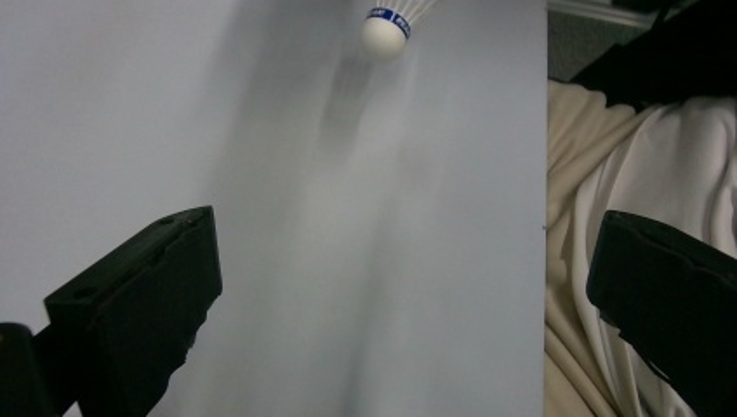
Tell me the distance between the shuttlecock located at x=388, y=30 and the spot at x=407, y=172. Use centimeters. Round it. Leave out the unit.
10
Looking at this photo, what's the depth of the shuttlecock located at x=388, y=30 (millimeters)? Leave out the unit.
198
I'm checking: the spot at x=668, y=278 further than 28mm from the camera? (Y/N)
Y
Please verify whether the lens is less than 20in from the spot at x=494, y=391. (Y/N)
Y
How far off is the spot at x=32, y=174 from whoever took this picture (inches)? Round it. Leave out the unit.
10
